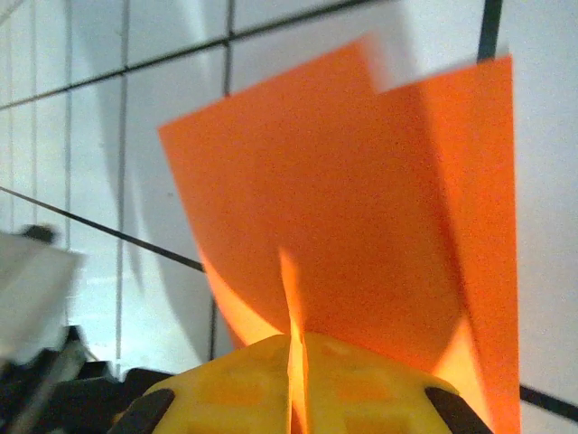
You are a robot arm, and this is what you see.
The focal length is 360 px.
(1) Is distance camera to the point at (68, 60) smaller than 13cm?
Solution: no
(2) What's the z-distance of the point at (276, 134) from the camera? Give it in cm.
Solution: about 13cm
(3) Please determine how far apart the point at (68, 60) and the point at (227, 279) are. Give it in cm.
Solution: about 24cm
